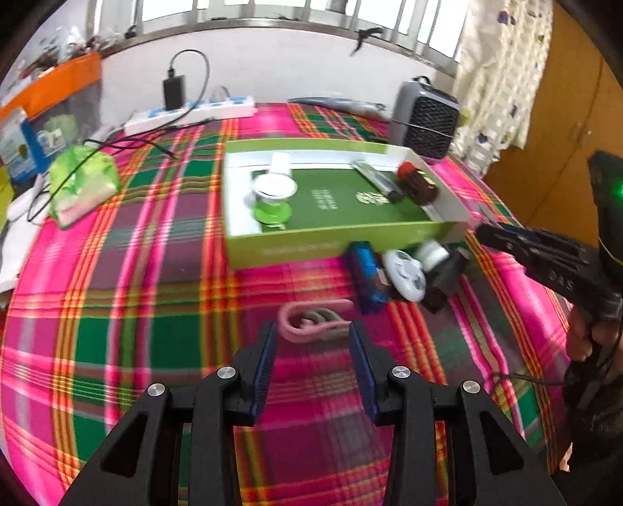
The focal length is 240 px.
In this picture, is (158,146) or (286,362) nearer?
(286,362)

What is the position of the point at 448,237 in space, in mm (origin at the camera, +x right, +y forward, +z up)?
(141, 216, 28)

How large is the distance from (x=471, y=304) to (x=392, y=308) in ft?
0.290

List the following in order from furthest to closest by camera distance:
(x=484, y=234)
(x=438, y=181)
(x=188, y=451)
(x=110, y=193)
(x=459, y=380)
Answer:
(x=438, y=181) > (x=110, y=193) > (x=484, y=234) > (x=459, y=380) > (x=188, y=451)

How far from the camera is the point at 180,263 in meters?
0.165

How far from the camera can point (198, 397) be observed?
0.200 ft

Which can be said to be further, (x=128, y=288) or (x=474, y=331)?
(x=474, y=331)

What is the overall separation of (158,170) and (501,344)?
1.362 feet

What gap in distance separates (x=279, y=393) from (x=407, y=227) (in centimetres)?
15.3

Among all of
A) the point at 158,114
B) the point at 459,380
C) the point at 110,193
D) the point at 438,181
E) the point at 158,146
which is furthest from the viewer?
the point at 158,114

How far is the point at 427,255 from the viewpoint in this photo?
0.182 m

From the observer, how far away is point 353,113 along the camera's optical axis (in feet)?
1.469

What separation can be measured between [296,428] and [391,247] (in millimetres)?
158

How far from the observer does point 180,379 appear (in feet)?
0.384

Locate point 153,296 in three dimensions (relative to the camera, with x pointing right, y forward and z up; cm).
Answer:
(-11.3, 14.5, -2.3)

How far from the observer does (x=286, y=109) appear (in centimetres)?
42.0

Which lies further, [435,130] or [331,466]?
[435,130]

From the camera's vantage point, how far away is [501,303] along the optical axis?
190 millimetres

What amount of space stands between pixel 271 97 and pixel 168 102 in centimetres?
30.4

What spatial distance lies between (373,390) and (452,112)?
0.394m

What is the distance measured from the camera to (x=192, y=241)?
18.0 cm

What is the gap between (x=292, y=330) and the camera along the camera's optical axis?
0.461 feet

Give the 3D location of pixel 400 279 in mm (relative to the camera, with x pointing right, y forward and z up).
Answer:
(64, 163, -11)
